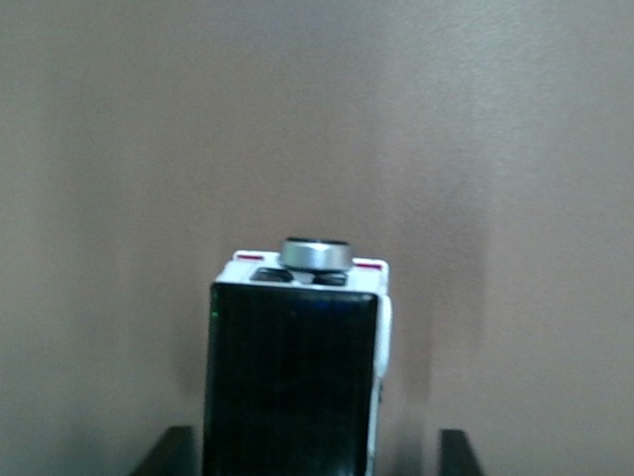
Hey, which is nearer the camera, point (x=324, y=272) or point (x=181, y=444)? Format: JSON
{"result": "point (x=324, y=272)"}
What distance is there between the toy near (x=295, y=407) and point (x=181, y=444)? In centimetres, please. Format: JSON
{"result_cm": 5.5}
Less than 7 cm from the camera: is that where the toy near (x=295, y=407) is? Format: JSON
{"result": false}
So how far away from us is point (x=263, y=408) in this picture? In centimetres, please. Format: JSON
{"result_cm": 10.5}
What is the distance between the camera and point (x=486, y=438)? In centimetres, please. Format: JSON
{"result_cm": 13.9}
How much distance lies between point (x=486, y=438) and point (x=484, y=311), point to point? In centimetres, please. Format: JSON
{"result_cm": 3.6}
Give the depth of point (x=484, y=311) relative to the camera. In centimetres, please. Format: JSON
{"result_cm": 13.8}
